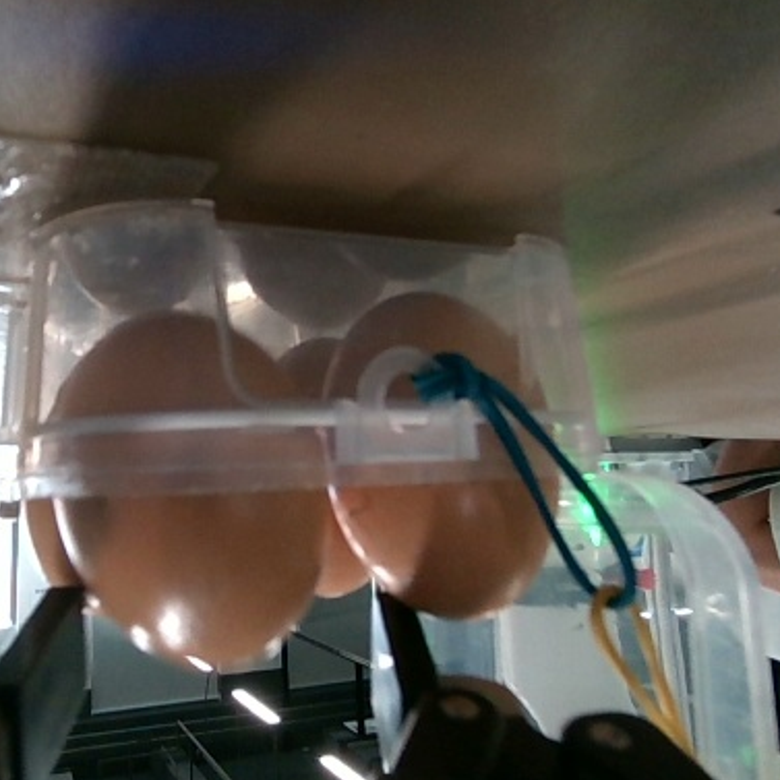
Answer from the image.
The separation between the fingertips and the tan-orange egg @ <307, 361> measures 8cm.
